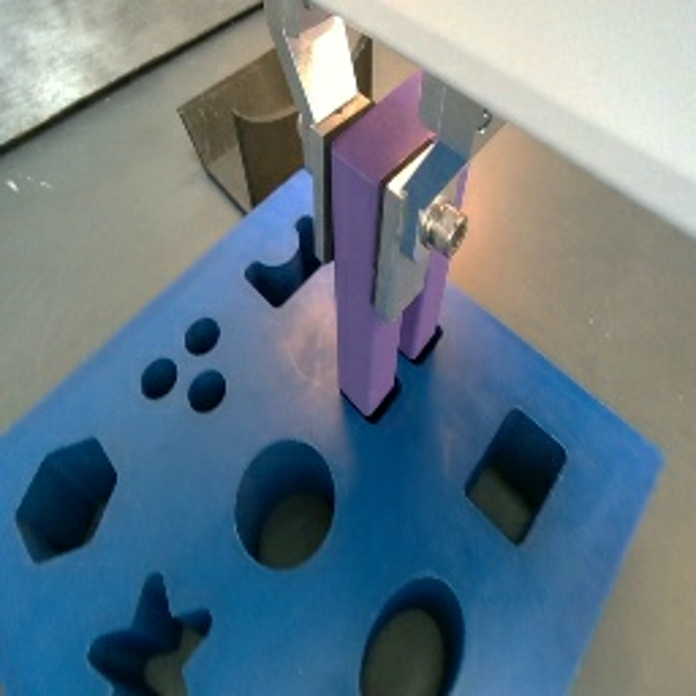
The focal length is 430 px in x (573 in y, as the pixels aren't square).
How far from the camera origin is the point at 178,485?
0.187 metres

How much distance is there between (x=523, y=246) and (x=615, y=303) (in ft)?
0.218

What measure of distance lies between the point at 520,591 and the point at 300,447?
0.330 ft

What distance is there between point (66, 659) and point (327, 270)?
174 mm

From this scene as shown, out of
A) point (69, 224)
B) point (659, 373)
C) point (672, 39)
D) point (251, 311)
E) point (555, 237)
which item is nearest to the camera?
point (672, 39)

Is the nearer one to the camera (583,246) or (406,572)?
(406,572)

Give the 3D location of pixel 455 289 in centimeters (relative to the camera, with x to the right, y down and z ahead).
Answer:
(6.2, -2.5, 22.9)

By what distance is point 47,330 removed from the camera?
11.50 inches

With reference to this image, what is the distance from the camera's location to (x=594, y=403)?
7.68 inches

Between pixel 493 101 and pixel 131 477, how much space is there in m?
0.183

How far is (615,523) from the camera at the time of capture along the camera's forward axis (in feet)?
0.561

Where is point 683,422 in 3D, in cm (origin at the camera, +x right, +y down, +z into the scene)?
(19.8, 3.1, 24.3)

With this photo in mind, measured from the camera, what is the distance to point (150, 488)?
187 millimetres

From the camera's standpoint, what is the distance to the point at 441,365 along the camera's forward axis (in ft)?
0.682

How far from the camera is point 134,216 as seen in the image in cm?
34.0

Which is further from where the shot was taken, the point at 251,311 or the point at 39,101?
the point at 39,101

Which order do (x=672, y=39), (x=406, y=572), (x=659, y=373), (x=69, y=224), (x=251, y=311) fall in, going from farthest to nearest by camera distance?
(x=69, y=224), (x=659, y=373), (x=251, y=311), (x=406, y=572), (x=672, y=39)

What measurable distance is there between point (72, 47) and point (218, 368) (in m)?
0.344

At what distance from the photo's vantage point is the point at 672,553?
213 mm

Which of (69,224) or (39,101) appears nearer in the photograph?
(69,224)

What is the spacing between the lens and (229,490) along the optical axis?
18.5 centimetres

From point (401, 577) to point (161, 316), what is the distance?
0.158 metres

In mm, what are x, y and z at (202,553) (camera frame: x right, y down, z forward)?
(-56, 62, 173)
